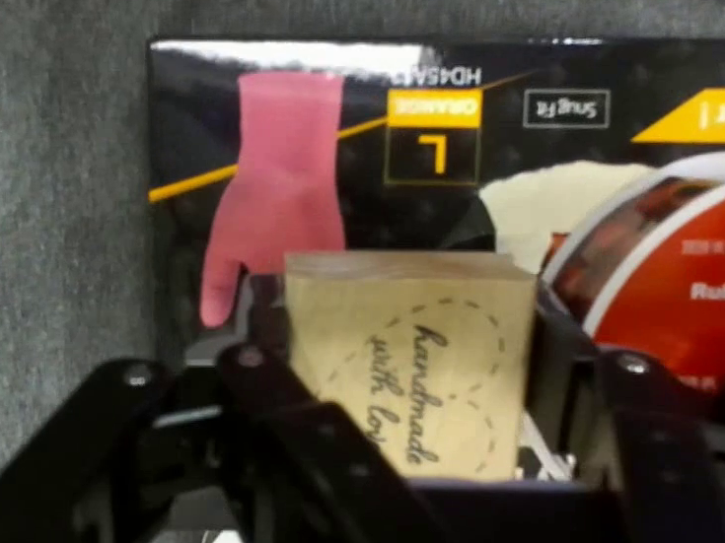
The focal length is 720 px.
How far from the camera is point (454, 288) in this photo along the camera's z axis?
0.151 meters

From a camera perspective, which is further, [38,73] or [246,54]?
[38,73]

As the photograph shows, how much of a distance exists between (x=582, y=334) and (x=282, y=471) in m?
0.077

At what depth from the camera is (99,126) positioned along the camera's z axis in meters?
0.217

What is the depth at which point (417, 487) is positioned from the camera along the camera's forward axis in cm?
10.1

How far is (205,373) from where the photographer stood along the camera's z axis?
0.406 ft

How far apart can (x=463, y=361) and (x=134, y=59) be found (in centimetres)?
13.6

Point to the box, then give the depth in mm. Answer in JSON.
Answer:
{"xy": [418, 216], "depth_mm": 176}

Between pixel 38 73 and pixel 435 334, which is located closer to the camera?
pixel 435 334

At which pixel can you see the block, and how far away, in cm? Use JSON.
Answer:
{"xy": [415, 373], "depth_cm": 15.5}

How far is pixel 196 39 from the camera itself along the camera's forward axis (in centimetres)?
16.5

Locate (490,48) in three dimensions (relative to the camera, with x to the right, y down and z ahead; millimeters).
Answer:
(29, -51, 170)

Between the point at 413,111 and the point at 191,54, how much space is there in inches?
2.11

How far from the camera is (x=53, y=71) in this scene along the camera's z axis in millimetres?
212

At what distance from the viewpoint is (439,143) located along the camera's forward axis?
0.172m

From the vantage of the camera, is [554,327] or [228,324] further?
[228,324]

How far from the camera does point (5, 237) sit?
222 mm

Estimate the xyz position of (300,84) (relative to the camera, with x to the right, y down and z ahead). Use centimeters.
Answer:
(-1.5, -4.4, 16.7)
